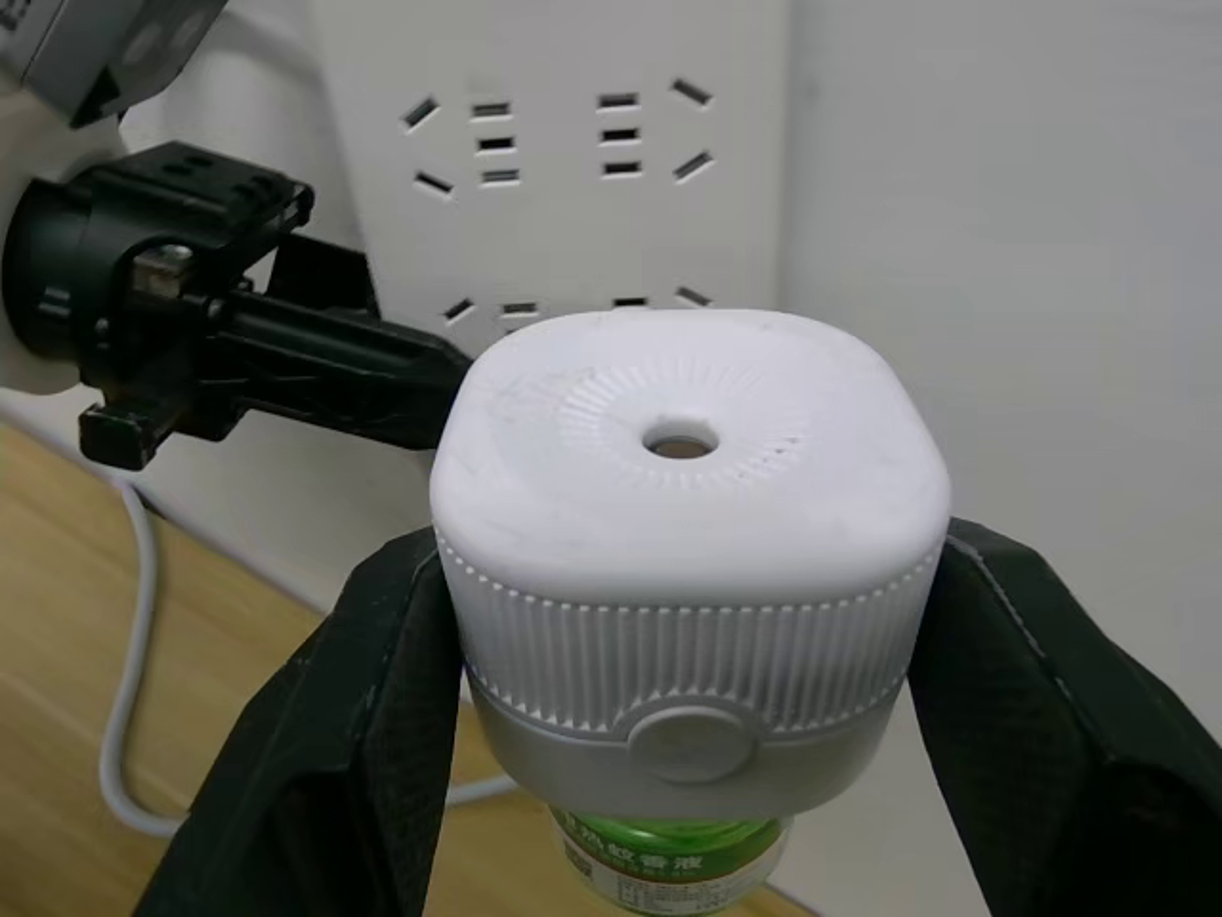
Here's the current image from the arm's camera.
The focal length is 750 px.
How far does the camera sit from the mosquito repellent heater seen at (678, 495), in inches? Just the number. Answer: 3.0
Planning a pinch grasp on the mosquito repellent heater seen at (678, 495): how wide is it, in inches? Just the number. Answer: 2.0
